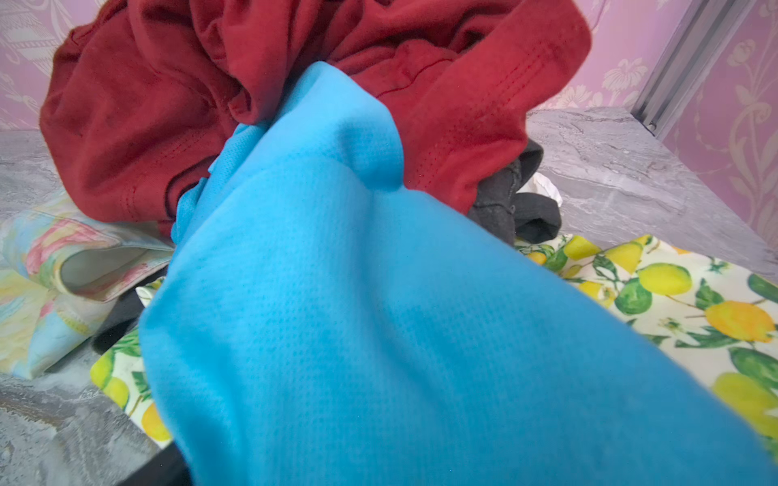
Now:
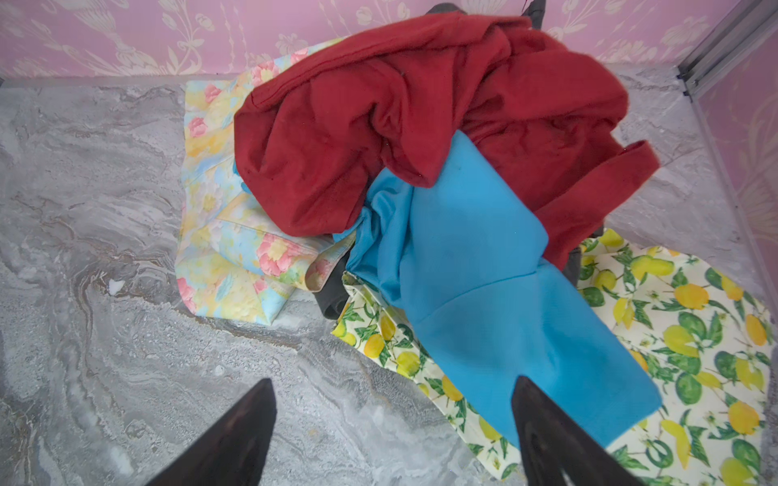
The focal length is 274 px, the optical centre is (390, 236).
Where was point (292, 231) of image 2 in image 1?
[90, 208]
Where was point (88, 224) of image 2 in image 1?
out of view
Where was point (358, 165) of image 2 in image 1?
[213, 131]
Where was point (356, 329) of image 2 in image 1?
[137, 375]
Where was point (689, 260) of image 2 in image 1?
[713, 266]
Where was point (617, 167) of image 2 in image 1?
[521, 30]
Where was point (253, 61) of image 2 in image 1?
hidden
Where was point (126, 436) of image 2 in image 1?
out of view
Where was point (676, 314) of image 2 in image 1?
[724, 352]
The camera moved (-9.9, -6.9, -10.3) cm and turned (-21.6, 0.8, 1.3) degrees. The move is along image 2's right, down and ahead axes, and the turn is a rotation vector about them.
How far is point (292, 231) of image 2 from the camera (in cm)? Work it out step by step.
Same point in image 1: (90, 208)
Lens distortion: small
Corrected for the turn = (90, 208) rotated by (21.6, -0.8, -1.3) degrees = (44, 101)
Parallax in x = 44 - 292 = -248 px
Pixels from centre = 44 - 390 = -346 px
Depth = (focal length * move right - pixels from centre * move ahead) / parallax = (274 * (-9.9) - (-346) * (-10.3)) / (-248) = (-2712.6 - 3563.8) / (-248) = -6276.4 / (-248) = 25.3 cm
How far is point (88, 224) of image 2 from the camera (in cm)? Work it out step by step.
Same point in image 1: out of view, so can't triangulate
Depth ~ 36.6 cm
